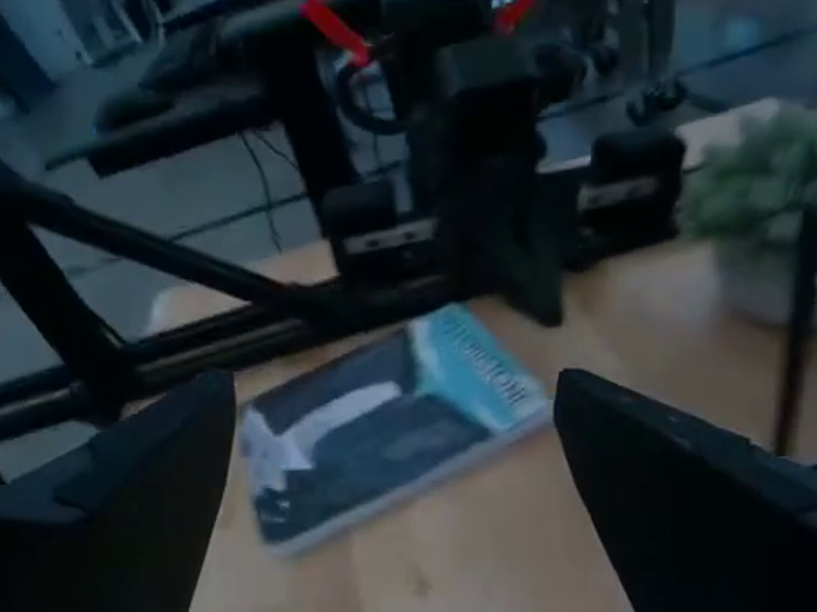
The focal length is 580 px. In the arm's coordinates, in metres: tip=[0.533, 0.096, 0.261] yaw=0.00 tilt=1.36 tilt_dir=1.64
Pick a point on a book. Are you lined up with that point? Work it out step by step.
Book: pixel (388, 409)
Spot straight below the gripper: below the picture
Gap right in the picture ≈ -0.050 m
Gap up in the picture ≈ 0.237 m
Picture right, in the arm's axes = (cos(yaw), sin(yaw)) = (cos(0.00), sin(0.00)) = (1.000, 0.000)
Picture up, in the arm's axes = (-sin(yaw), cos(yaw)) = (0.000, 1.000)
Move = gap right · picture right + gap up · picture up = -0.050 · (1.000, 0.000) + 0.237 · (0.000, 1.000) = (-0.050, 0.237) m
Target = tip + move = (0.533, 0.096) + (-0.050, 0.237) = (0.483, 0.333) m
Distance to move = √((-0.050)² + 0.237²) = 0.242 m
Lined up (within 0.02 m)? 0.242 ≥ 0.02, so no
